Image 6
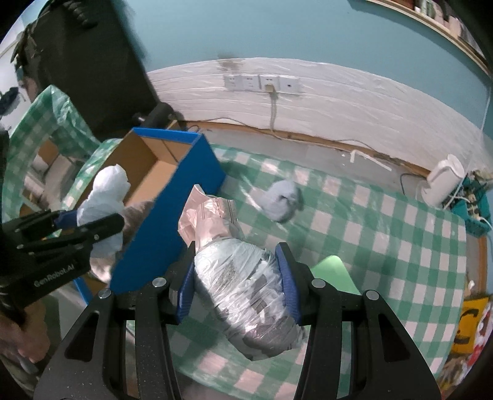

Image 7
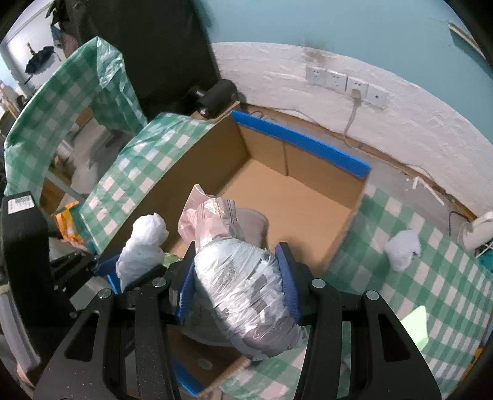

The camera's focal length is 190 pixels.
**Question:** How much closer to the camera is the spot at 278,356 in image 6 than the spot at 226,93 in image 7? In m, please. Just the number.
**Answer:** 0.636

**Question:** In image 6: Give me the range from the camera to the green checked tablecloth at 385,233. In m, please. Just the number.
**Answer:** 0.256

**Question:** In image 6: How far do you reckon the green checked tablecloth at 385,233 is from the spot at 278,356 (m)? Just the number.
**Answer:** 0.265

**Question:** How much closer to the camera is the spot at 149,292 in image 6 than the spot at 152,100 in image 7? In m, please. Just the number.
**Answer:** 0.624

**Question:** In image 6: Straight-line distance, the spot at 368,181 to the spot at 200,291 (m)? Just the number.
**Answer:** 0.868

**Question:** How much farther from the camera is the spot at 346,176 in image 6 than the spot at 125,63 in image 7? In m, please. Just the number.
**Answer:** 0.250

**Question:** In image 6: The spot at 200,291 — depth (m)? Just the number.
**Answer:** 0.087

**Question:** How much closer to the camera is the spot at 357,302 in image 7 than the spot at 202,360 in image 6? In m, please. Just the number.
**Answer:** 0.139

